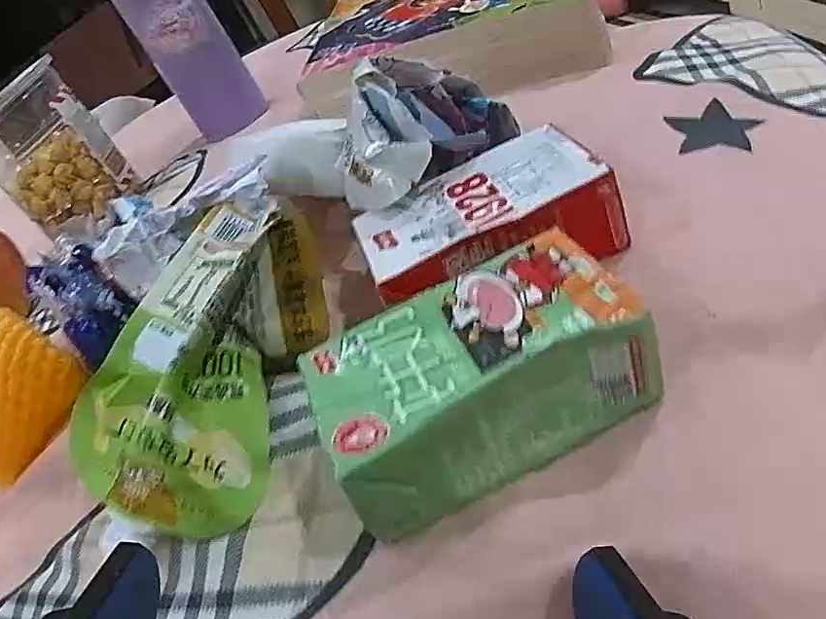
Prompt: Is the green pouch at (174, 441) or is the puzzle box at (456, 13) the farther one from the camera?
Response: puzzle box

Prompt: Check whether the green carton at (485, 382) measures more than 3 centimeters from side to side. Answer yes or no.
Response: yes

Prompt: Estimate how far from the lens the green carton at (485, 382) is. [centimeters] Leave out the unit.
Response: 13.3

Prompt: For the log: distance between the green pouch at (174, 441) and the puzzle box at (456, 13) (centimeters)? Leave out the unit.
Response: 28.2

